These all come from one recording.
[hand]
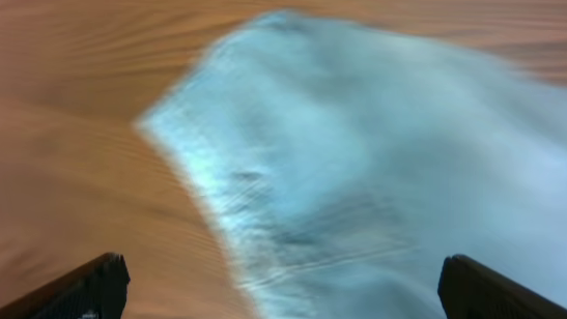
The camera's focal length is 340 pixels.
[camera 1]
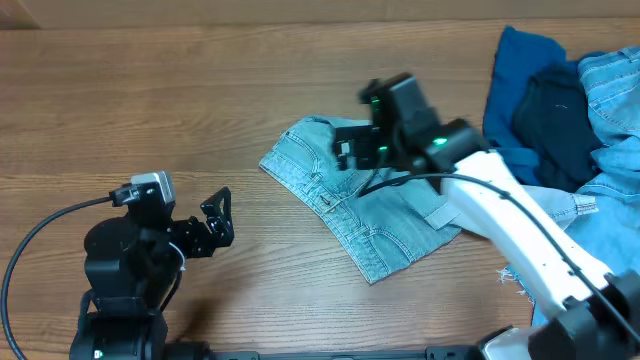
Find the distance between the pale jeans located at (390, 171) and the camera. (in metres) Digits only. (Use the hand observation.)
0.259
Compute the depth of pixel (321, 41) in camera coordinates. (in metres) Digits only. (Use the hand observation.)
0.284
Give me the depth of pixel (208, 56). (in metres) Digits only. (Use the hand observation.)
0.322
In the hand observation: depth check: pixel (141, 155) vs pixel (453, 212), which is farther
pixel (141, 155)
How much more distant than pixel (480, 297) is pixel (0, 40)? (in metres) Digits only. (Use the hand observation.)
0.357
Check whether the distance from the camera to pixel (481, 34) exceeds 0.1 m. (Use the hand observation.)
yes
